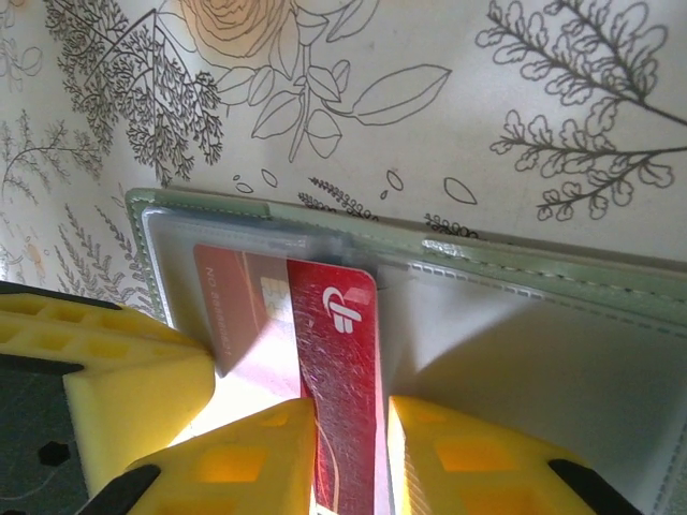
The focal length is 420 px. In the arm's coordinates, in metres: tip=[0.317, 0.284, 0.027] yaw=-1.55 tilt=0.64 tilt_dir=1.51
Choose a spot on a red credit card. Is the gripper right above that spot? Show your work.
Red credit card: pixel (335, 322)
Spot straight below the gripper: (358, 410)
Error right in the image ≈ -0.006 m
Error up in the image ≈ 0.021 m
Image right, in the arm's axes = (cos(yaw), sin(yaw)) = (cos(-1.55), sin(-1.55)) = (0.021, -1.000)
Image up, in the arm's axes = (-sin(yaw), cos(yaw)) = (1.000, 0.021)
Move = error right * image right + error up * image up = -0.006 * (0.021, -1.000) + 0.021 * (1.000, 0.021) = (0.021, 0.006) m
Goal = tip + move = (0.317, 0.284) + (0.021, 0.006) = (0.338, 0.290) m
Distance to move = sqrt(0.021^2 + 0.006^2) = 0.022 m
Lined up (within 0.02 m)? 0.022 >= 0.02, so no
